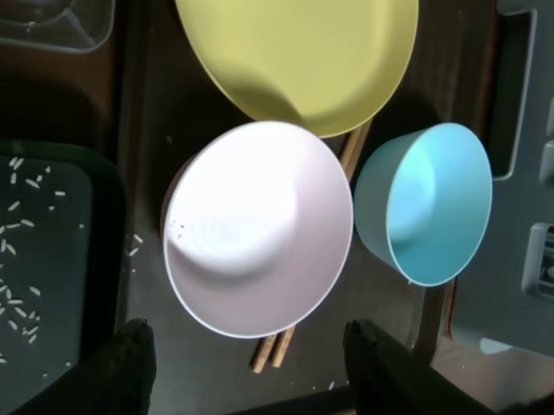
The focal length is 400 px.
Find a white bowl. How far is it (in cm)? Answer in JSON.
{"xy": [258, 223], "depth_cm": 26.1}
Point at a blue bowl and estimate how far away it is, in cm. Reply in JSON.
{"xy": [422, 193], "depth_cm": 33.3}
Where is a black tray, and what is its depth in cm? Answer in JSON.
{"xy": [67, 260], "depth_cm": 21.0}
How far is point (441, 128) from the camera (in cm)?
27.2
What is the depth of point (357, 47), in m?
0.281
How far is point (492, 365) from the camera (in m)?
0.443
